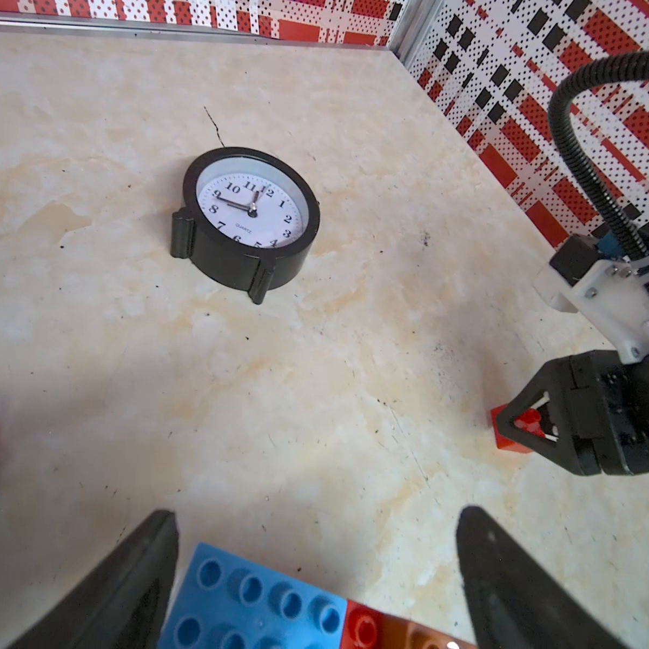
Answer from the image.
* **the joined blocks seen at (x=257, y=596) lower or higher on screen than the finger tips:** Lower.
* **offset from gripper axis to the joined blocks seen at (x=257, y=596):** 21 millimeters left, then 56 millimeters down.
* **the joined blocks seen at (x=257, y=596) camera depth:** 133 millimeters.
